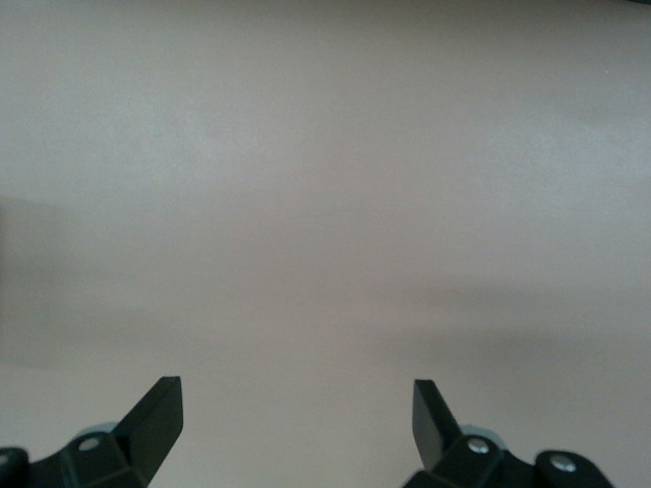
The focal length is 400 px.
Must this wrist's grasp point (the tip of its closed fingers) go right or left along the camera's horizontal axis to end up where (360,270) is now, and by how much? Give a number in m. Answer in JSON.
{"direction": "right", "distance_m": 0.057}

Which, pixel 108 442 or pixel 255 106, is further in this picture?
pixel 255 106

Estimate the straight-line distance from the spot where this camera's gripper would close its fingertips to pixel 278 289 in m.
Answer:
0.404

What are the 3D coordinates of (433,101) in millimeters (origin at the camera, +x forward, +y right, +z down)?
(532, 143, -196)

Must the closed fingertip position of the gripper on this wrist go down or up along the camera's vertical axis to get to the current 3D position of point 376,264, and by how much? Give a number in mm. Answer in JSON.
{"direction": "up", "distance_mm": 33}

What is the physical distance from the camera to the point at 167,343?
0.575 meters

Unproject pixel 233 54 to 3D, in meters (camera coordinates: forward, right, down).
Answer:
(0.530, -0.128, -0.259)

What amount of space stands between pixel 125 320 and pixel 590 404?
69.1 cm

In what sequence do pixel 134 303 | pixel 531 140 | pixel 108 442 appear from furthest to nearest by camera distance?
pixel 134 303 > pixel 531 140 > pixel 108 442

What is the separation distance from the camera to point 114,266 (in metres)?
0.565

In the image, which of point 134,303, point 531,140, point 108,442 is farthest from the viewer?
point 134,303

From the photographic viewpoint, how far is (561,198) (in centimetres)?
54.1

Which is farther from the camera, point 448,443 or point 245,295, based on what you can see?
point 245,295

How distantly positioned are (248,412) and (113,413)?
0.672ft

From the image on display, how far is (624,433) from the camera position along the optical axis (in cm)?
57.3

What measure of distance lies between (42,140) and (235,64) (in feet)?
0.964

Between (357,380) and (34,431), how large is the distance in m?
0.497

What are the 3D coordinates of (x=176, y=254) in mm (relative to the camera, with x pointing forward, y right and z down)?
(561, -216, 13)

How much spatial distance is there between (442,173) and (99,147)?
0.481 meters

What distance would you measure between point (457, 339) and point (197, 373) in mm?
382

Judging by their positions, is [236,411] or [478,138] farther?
[236,411]

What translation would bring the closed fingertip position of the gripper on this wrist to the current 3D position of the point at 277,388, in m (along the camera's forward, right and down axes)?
(0.414, -0.064, 0.151)

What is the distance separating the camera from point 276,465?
1.935 feet

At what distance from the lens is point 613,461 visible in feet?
1.892

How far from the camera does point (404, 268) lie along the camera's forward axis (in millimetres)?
556

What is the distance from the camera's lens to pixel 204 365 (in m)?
0.577

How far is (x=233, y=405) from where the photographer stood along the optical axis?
1.909ft
